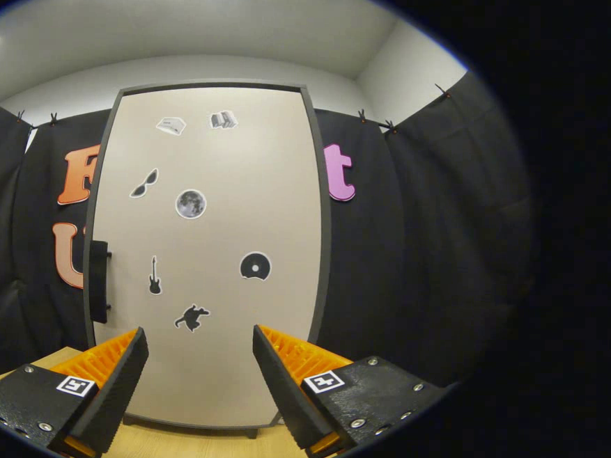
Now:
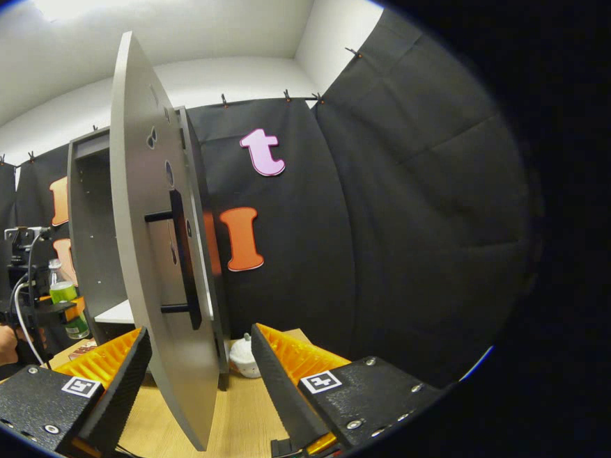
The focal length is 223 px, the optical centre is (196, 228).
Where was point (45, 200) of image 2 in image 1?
[56, 171]
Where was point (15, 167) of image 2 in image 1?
[32, 127]
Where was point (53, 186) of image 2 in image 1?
[69, 156]
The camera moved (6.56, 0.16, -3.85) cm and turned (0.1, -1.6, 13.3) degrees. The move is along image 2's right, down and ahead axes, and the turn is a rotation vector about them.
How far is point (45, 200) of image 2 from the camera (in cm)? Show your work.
Match in image 1: (56, 171)
Lens distortion: too large to triangulate
Depth ≈ 117.0 cm
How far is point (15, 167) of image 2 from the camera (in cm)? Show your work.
Match in image 1: (32, 127)
Lens distortion: too large to triangulate
Depth ≈ 117.6 cm
